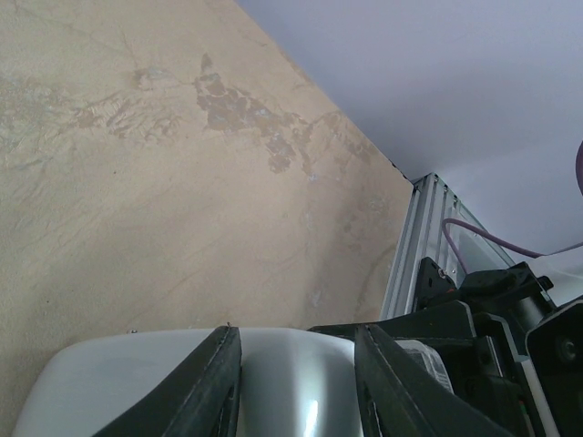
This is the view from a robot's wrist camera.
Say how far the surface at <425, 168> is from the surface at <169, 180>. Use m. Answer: approx. 0.515 m
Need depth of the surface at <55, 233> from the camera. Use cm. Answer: approx. 24.7 cm
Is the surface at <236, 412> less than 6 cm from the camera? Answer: no
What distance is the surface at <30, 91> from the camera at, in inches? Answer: approx. 11.1 in
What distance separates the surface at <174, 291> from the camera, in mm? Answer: approx. 281 mm
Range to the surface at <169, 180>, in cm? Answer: approx. 32.3 cm
